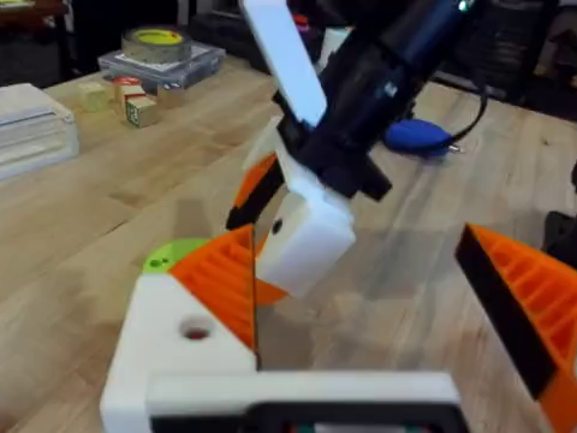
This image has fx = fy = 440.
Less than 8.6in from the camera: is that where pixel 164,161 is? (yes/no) no
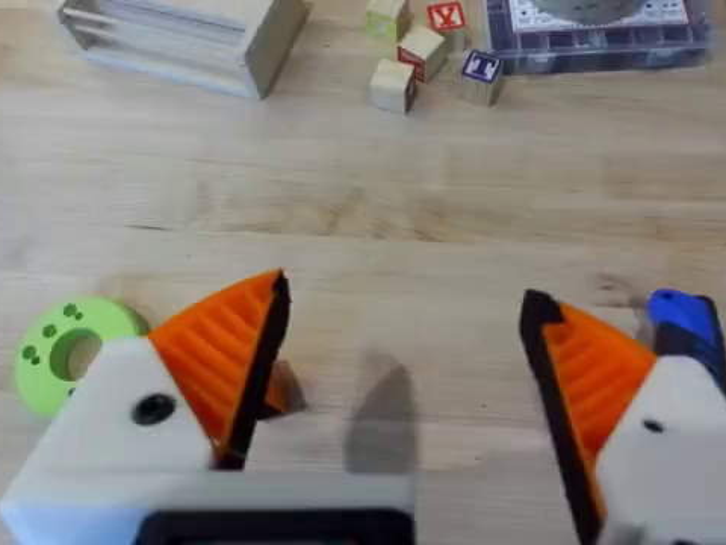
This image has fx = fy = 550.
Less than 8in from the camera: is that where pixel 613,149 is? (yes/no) no
